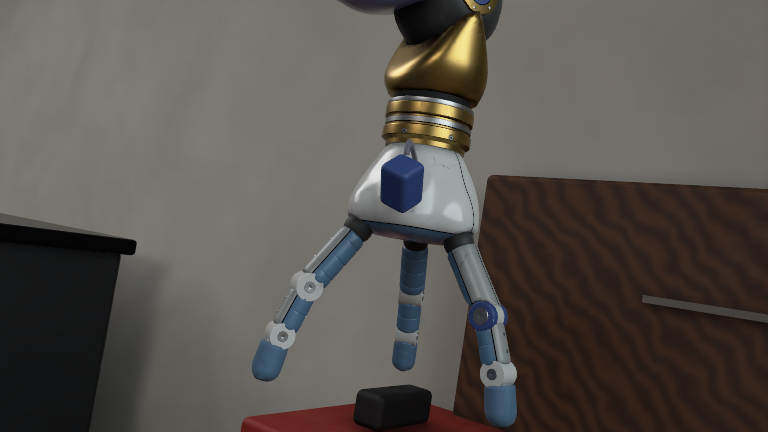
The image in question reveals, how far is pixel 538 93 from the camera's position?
3.793 feet

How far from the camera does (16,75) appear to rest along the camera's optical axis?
2559mm

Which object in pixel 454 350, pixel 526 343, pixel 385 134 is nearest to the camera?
pixel 385 134

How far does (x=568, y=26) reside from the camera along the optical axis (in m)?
1.139

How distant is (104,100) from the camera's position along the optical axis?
82.82 inches

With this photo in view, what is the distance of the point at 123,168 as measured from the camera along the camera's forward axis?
197.3cm

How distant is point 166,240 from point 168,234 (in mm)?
18

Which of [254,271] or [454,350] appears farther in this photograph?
[254,271]

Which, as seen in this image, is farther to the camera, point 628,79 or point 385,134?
point 628,79

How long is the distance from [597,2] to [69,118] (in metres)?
1.822

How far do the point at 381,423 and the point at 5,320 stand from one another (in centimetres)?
98.0

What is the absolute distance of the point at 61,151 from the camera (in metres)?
2.235

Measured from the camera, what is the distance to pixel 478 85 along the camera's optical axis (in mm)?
423

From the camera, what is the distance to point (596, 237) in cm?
96.4

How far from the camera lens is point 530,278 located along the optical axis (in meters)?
1.018

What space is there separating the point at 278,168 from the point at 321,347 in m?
0.439

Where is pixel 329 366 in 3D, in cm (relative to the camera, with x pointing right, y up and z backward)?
(-11.3, -31.3, -136.2)

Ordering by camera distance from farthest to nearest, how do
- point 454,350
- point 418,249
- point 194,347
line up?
point 194,347
point 454,350
point 418,249

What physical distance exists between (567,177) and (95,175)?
1560 millimetres

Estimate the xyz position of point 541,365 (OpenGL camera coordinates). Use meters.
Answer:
(0.238, -0.225, -0.987)

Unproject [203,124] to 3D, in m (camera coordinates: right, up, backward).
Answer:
(-0.484, 0.245, -1.756)

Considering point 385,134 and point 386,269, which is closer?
point 385,134

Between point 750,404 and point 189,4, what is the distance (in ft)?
5.563
